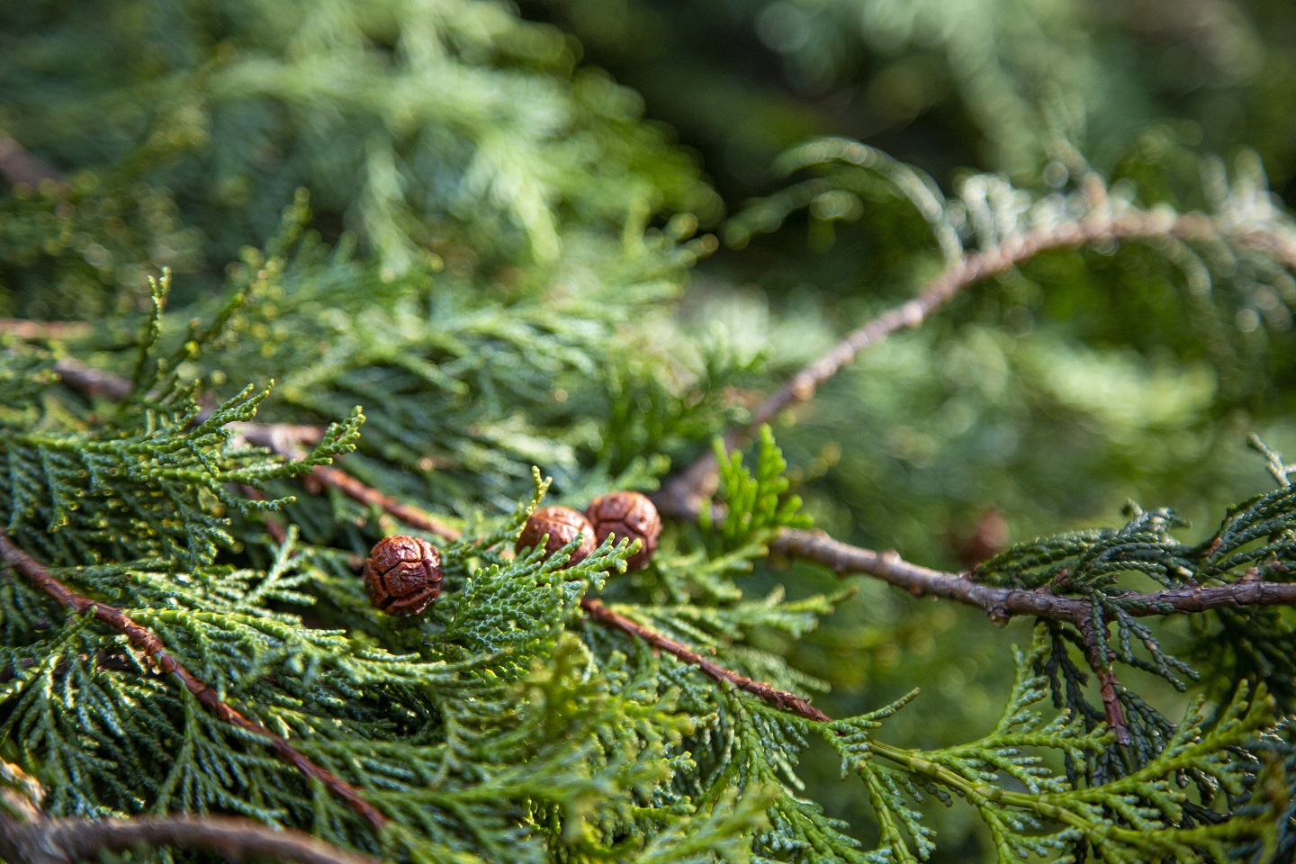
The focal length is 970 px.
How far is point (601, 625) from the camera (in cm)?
12.8
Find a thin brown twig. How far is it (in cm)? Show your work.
Location: (276, 445)
Edges: (62, 360), (459, 531)
Size in the image = √((459 - 62)² + (531 - 360)²) = 432 px
Actual size ≈ 6.0 cm
Distance from the camera = focal length · actual size / size in the image = 970 · 6.0 / 432 = 13.5 cm
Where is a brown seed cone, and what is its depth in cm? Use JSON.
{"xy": [402, 574], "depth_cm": 11.6}
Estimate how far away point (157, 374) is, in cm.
12.6
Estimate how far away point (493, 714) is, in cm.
10.8
